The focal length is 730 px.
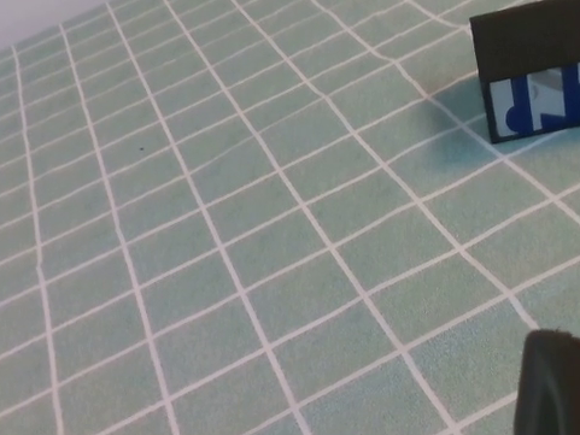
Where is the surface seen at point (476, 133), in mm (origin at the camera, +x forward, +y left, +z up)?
(380, -97, 44)

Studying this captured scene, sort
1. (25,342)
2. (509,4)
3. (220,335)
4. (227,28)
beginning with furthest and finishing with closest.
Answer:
(227,28), (509,4), (25,342), (220,335)

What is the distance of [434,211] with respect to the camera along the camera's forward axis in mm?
346

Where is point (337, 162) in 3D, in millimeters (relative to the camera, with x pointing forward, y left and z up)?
(401, -26, 31)

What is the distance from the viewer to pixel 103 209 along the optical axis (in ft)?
1.450

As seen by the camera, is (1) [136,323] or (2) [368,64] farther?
(2) [368,64]

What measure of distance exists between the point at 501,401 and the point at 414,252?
88 millimetres

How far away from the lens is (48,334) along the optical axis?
0.371 metres

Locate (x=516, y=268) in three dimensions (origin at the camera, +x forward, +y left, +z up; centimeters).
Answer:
(30.4, -9.5, -2.1)

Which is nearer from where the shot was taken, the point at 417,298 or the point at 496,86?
the point at 417,298

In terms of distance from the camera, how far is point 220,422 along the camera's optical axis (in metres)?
0.294

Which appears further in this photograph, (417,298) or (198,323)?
(198,323)

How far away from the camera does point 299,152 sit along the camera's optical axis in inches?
16.54

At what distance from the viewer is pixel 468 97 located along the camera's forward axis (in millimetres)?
406

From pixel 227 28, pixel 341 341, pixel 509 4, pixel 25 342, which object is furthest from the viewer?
pixel 227 28

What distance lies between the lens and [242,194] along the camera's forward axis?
1.335ft

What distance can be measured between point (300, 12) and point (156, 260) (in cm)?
26.0

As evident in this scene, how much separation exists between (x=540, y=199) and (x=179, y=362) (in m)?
0.179

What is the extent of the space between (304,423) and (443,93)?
219mm

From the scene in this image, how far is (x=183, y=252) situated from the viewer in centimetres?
38.5

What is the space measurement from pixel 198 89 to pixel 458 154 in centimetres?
22.0

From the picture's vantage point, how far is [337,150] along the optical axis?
41.0cm

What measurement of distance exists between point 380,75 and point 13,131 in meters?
0.290
